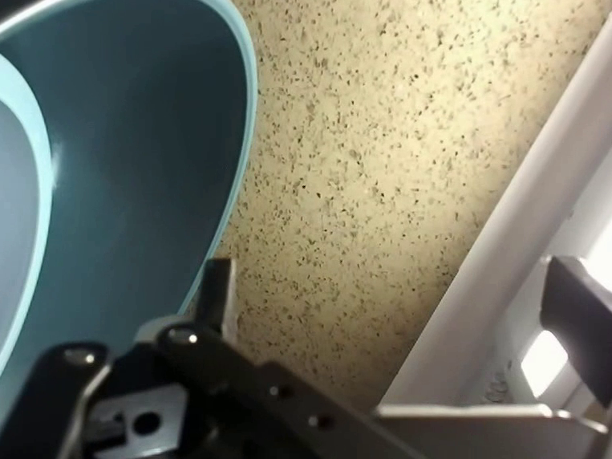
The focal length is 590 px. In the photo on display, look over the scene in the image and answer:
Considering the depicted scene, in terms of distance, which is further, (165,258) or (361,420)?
(165,258)

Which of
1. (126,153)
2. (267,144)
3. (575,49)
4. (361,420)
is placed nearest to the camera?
(361,420)

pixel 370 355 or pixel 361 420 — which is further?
pixel 370 355

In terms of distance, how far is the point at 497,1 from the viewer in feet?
1.29

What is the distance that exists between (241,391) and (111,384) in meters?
0.03

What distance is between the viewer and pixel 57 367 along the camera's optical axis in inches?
4.05

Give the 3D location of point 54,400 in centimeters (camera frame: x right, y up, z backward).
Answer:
(-4.1, -2.8, -9.5)

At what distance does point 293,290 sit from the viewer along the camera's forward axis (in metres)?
0.47

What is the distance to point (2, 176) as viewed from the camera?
0.29m

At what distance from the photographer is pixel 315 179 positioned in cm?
44.7

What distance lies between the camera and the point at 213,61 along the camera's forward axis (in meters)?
0.28

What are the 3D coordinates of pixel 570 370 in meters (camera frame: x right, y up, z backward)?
(0.135, -0.072, -0.308)

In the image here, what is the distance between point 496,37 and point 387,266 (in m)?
0.18

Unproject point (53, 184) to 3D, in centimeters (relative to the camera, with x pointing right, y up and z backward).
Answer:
(-14.7, 2.6, -33.7)

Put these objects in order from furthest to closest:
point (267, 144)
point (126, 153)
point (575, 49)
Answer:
point (267, 144), point (575, 49), point (126, 153)

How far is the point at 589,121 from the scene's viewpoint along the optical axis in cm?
39.2

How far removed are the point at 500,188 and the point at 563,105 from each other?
0.224 ft

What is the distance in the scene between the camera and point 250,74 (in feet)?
0.93

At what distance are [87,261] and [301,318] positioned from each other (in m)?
0.19

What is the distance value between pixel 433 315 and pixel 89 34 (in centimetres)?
31.4

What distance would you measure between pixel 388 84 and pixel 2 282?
0.28 meters

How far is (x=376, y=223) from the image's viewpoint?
1.465 feet

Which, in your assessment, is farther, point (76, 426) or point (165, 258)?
point (165, 258)
